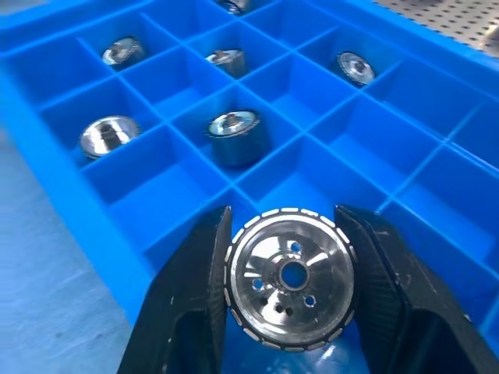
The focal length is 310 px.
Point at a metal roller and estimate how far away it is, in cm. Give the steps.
Pixel: (291, 292)
Edge pixels: (290, 208), (290, 351)
Apparent span = 351 - 208 = 143 px
Actual span ≈ 3.9 cm
Distance = focal length · actual span / apparent span = 310 · 3.9 / 143 = 8.5 cm
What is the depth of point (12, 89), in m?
0.157
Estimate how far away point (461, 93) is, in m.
0.191
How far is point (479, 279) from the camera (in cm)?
13.3
